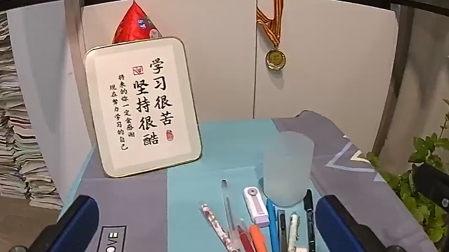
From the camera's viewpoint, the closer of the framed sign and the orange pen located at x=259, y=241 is the orange pen.
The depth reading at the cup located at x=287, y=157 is 34.4 centimetres.
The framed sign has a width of 18.8 centimetres.
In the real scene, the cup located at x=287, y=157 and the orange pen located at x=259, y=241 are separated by 12.1 centimetres, point to point.
